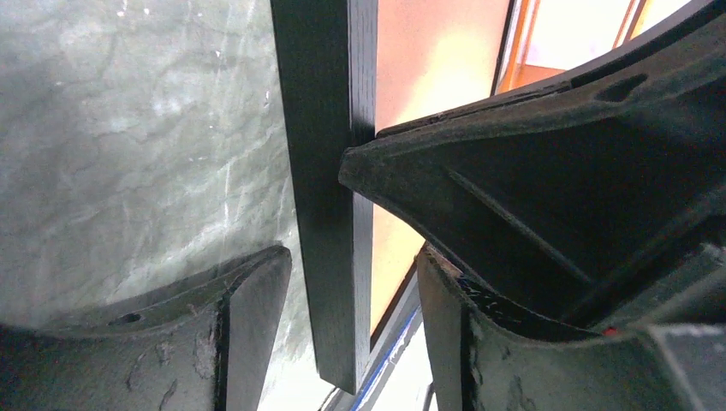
Looking through the camera, pixel (289,66) is about 12 centimeters away.
The estimated depth of pixel (250,368) from the camera is 11 centimeters.
When pixel (232,128) and pixel (164,379) are compared by distance to the camera, the closer is pixel (164,379).
For pixel (328,243) versus pixel (631,282), the deeper object is pixel (328,243).
Pixel (90,359) is at a depth of 5 centimeters.
The distance from pixel (164,379) to pixel (289,66) is 9 centimeters.
